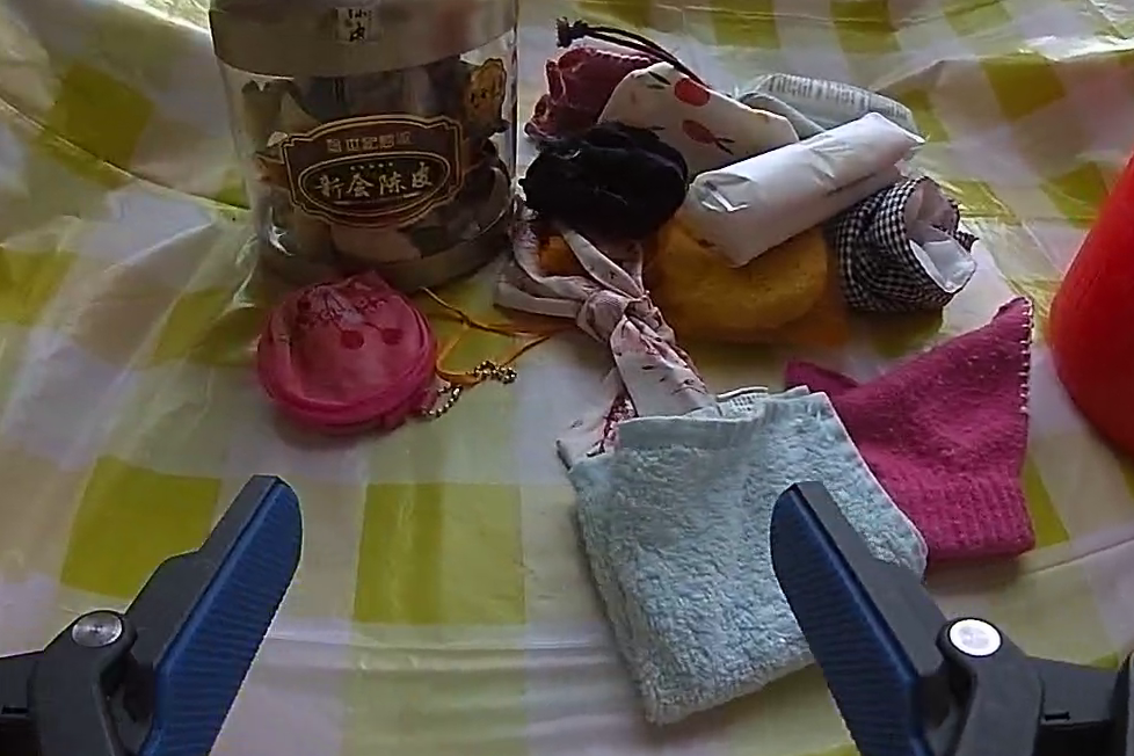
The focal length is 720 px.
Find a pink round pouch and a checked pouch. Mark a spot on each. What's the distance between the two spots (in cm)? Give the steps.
Pink round pouch: pixel (343, 349), depth ≈ 27.1 cm
Checked pouch: pixel (888, 251), depth ≈ 28.8 cm
Difference in the image plane ≈ 23.4 cm
Depth difference = 28.8 - 27.1 = 1.7 cm
Distance = √(difference in the image plane² + depth difference²) = √(23.4² + 1.7²) = 23.5 cm
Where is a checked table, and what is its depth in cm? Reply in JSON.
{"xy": [106, 500], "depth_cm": 23.0}
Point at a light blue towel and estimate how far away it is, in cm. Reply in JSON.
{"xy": [720, 569], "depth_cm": 20.0}
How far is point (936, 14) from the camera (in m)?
0.533
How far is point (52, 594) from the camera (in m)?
0.196
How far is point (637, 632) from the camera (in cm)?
19.2
